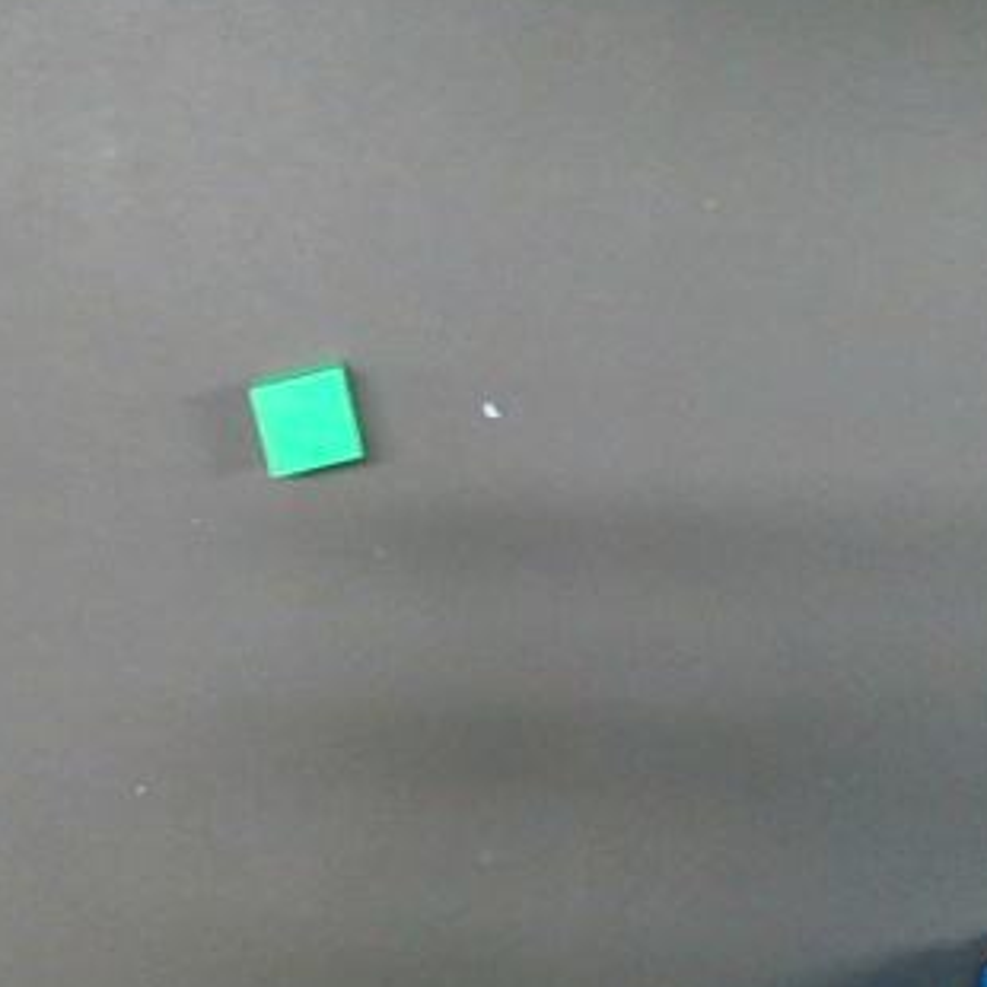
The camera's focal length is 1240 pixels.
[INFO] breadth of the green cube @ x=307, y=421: 0.039 m.
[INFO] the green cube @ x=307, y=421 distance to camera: 0.481 m.
